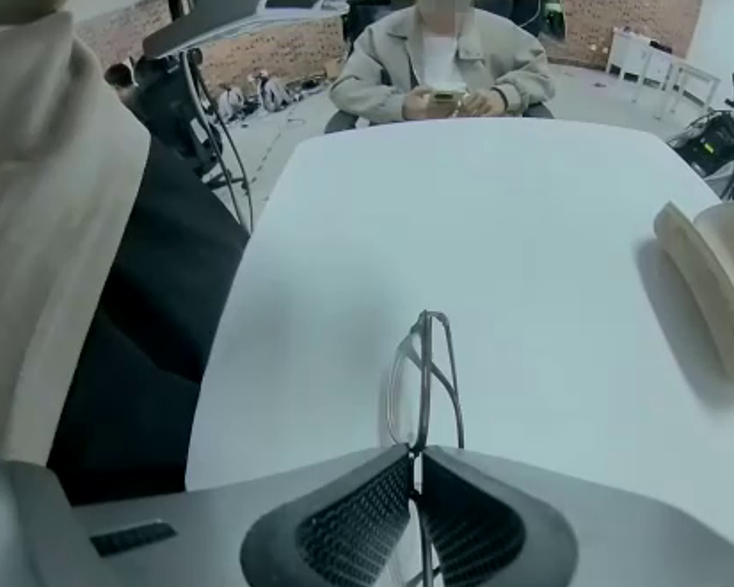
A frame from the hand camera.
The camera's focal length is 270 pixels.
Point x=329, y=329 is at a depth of 20 cm.
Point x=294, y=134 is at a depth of 245 cm.
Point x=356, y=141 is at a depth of 36 cm.
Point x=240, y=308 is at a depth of 23 cm.
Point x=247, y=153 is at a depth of 247 cm.
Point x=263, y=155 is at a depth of 233 cm.
